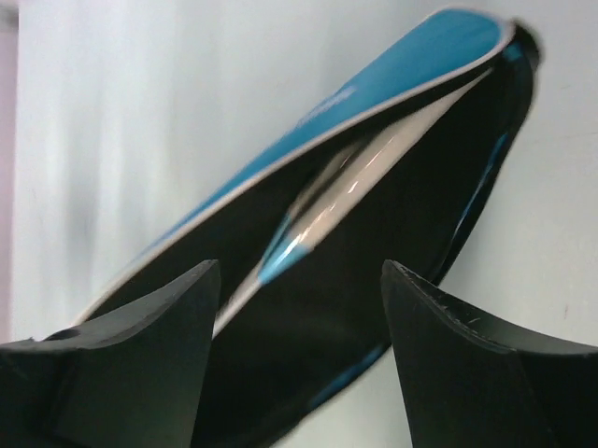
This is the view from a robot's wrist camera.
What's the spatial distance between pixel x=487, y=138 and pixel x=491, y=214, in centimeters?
5 cm
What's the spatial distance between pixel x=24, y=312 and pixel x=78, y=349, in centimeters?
73 cm
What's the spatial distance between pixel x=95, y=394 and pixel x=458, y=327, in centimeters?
7 cm
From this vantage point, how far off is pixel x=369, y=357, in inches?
11 in
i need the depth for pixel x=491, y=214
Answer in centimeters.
24 cm
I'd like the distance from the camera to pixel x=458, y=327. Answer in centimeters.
8 cm
